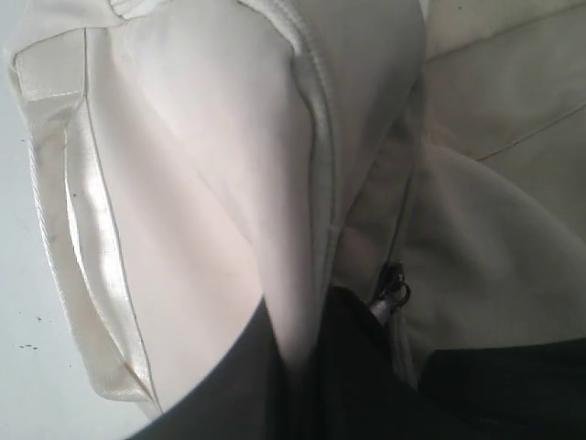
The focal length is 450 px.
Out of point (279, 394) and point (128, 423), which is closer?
point (279, 394)

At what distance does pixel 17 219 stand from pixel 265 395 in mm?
222

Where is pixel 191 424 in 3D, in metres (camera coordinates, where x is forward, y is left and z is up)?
(0.062, 0.014, -0.031)

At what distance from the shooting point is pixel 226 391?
0.07 m

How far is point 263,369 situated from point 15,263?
0.21 m

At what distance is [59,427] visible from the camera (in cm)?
23.4

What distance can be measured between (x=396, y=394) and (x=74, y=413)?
22.4 cm

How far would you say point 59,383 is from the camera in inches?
9.28

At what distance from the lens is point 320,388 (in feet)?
0.24

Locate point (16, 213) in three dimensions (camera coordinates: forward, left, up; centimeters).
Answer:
(24.0, 14.5, -0.7)

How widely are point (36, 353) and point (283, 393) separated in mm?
215

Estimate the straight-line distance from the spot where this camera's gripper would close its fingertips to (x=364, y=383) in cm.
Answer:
4.7

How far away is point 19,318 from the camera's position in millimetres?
236

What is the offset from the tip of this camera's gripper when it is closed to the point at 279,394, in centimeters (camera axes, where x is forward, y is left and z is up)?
(-4.8, 0.4, 0.1)

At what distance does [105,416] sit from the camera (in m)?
0.24

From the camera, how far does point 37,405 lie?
233mm

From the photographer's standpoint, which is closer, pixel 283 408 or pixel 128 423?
pixel 283 408

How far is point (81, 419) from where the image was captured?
0.772ft

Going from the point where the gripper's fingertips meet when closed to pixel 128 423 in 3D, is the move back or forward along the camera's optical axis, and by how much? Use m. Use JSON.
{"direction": "forward", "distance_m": 0.118}

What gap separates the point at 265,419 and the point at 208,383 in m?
0.02

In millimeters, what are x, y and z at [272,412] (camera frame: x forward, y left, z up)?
(66, 3, -31)

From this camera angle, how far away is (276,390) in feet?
0.24
